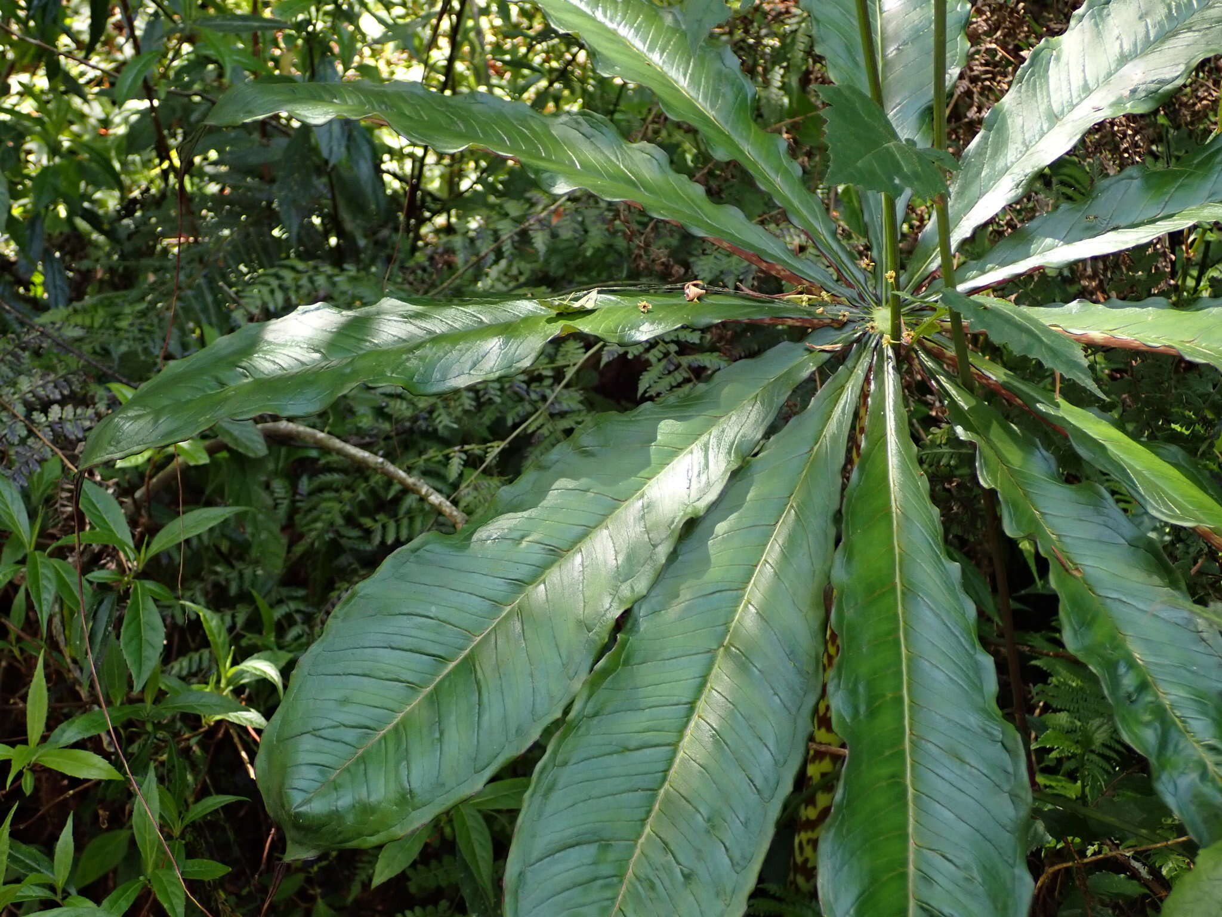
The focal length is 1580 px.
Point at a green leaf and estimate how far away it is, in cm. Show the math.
Location: (384, 354)
Endpoints: (90, 433), (809, 311)
Size in pixels = sqrt((809 - 90)**2 + (433 - 311)**2) = 729 px
True size ~ 33.6 cm
Distance from the camera = focal length * true size / size in pixels = 1580 * 33.6 / 729 = 72.8 cm
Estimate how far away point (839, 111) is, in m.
0.611
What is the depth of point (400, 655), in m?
0.656
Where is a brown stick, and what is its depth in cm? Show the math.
Location: (330, 448)
Endpoints: (161, 470), (465, 514)
Size in pixels = sqrt((465 - 161)**2 + (514 - 470)**2) = 307 px
True size ~ 18.3 cm
Distance from the camera = focal length * true size / size in pixels = 1580 * 18.3 / 307 = 94.2 cm
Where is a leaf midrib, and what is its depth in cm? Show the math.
Location: (534, 586)
Endpoints: (292, 809), (805, 354)
Size in pixels = sqrt((805 - 292)**2 + (809 - 354)**2) = 686 px
True size ~ 28.2 cm
Distance from the camera = focal length * true size / size in pixels = 1580 * 28.2 / 686 = 65.0 cm
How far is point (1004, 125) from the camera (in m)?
0.819
